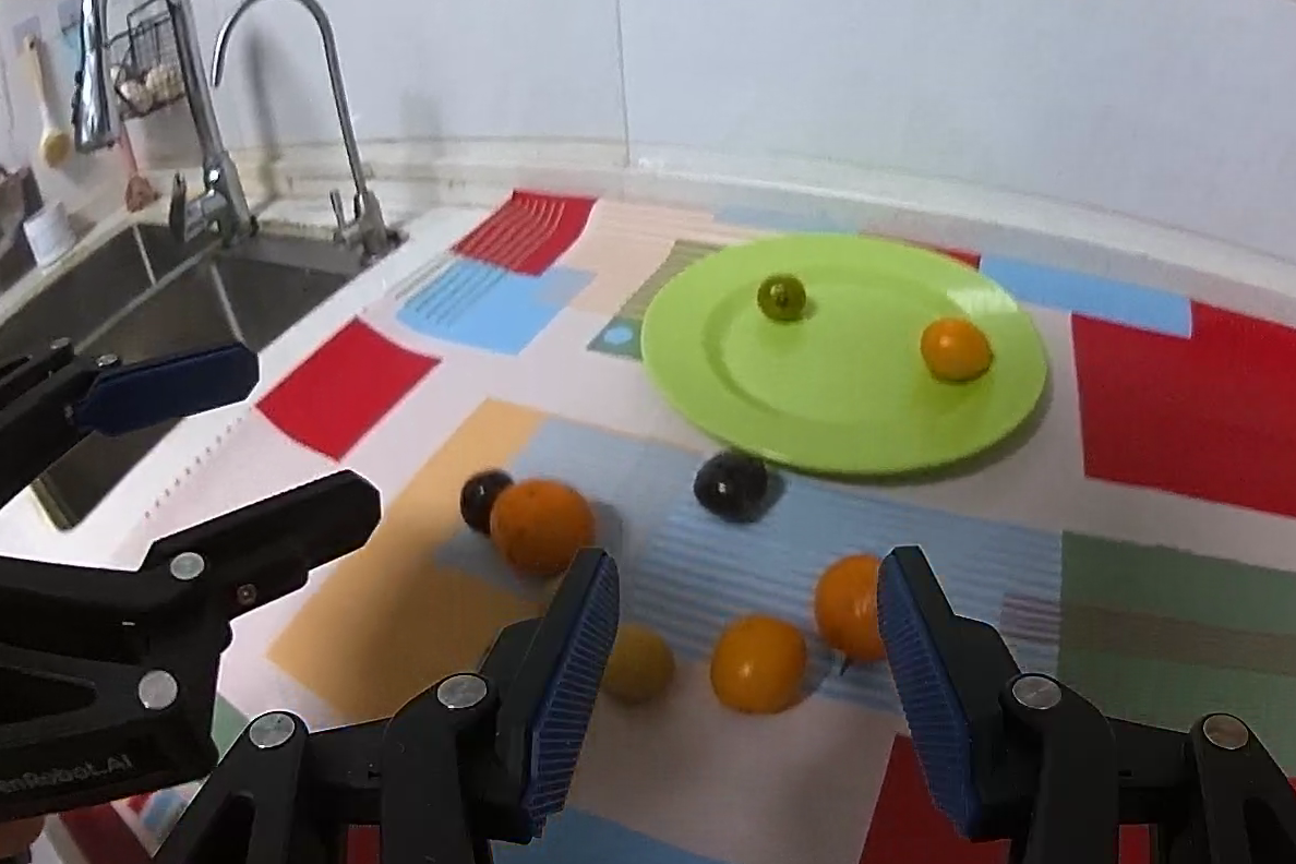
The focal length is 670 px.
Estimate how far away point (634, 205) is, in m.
0.51
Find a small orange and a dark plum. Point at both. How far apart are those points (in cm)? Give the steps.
Small orange: at (954, 349), depth ≈ 33.3 cm
Dark plum: at (729, 483), depth ≈ 26.9 cm
Difference across the image ≈ 12.7 cm
Depth difference = 33.3 - 26.9 = 6.4 cm
Total distance = √(difference across the image² + depth difference²) = √(12.7² + 6.4²) = 14.2 cm
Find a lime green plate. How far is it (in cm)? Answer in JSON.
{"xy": [848, 417], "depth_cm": 32.6}
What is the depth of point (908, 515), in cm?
28.2
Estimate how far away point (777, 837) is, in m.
0.17
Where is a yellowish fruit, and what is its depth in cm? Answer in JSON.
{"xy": [636, 663], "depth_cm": 20.5}
